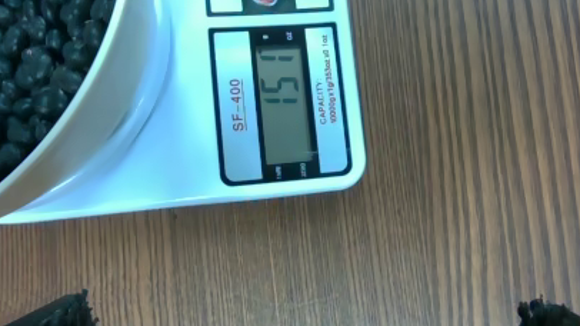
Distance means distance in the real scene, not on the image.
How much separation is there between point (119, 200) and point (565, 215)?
200 mm

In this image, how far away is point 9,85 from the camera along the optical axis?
0.556 feet

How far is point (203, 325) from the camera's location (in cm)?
21.3

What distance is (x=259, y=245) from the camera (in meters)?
0.21

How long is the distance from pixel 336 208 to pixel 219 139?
0.06m

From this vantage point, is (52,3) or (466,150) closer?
(52,3)

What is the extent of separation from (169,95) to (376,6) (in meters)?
0.11

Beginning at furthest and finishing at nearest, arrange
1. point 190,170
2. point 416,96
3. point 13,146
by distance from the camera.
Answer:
point 416,96, point 190,170, point 13,146

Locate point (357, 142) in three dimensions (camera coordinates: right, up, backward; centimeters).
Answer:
(3.0, 0.9, -20.2)

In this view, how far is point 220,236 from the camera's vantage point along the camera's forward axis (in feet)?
0.71

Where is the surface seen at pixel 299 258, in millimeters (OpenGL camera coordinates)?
(5, -44, -214)

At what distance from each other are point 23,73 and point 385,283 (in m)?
0.17

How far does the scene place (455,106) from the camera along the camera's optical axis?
216 millimetres

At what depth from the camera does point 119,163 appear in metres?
0.20

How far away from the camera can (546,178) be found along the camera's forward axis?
8.30 inches

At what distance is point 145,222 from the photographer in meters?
0.22

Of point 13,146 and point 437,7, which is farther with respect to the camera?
point 437,7

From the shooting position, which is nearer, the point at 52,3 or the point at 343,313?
the point at 52,3

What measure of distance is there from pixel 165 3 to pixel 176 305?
13.2cm

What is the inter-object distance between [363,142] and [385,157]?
0.061 ft

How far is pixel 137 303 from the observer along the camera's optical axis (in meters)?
0.22

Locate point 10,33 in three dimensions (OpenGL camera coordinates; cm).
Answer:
(-9.9, 4.6, -17.1)

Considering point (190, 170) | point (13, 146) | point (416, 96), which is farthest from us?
point (416, 96)
